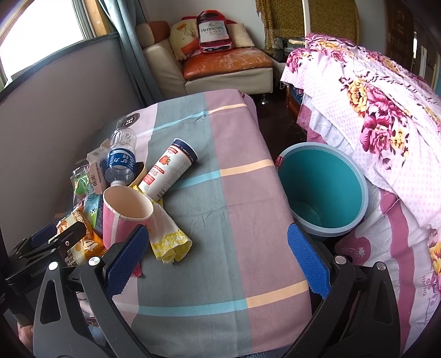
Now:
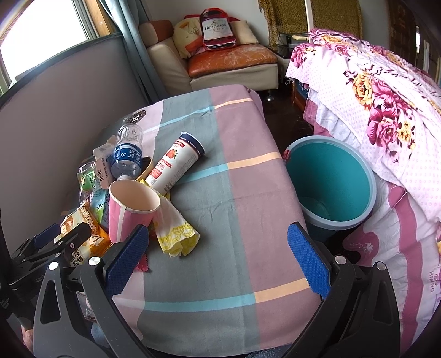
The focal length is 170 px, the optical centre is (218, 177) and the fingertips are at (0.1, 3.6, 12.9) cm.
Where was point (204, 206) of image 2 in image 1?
[196, 213]
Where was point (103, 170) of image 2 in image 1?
[97, 175]
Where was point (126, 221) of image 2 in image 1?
[120, 228]
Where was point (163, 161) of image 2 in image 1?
[157, 168]
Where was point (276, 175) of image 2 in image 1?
[269, 182]
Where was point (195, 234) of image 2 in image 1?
[188, 241]
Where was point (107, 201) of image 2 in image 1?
[100, 205]
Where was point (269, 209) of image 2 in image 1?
[262, 216]
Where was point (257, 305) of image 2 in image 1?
[249, 310]
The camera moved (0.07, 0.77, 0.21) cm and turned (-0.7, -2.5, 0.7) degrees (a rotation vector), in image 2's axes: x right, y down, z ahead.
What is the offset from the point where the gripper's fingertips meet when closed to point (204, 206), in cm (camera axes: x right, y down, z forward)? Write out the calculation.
Same point in image 1: (196, 213)
Lens distortion: small
Without the rotation = (196, 213) rotated by (0.7, 2.5, -0.7) degrees = (204, 211)
Shift in y = 211 - 206 = 5 px, too small to triangulate
Depth ≈ 25.7 cm
Right of the camera = (x - centre x) · depth / focal length = (204 - 218) · 25.7 / 170 = -2.1 cm
Down from the camera = (y - centre y) · depth / focal length = (206 - 177) · 25.7 / 170 = 4.4 cm
Offset = (right, down, depth) - fingertips = (-2.1, 4.4, 25.7) - (0.1, 3.6, 12.9) = (-2.2, 0.8, 12.8) cm
Would closing now pinch that exact spot? no
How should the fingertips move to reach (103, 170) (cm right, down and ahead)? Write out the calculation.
Same point in image 1: (97, 175)
Lens distortion: too large to triangulate
Depth ≈ 24.3 cm
Right of the camera ≈ -19.6 cm
Down from the camera ≈ -1.2 cm
Offset = (right, down, depth) - fingertips = (-19.6, -1.2, 24.3) - (0.1, 3.6, 12.9) = (-19.7, -4.8, 11.4) cm
Would closing now pinch that exact spot? no
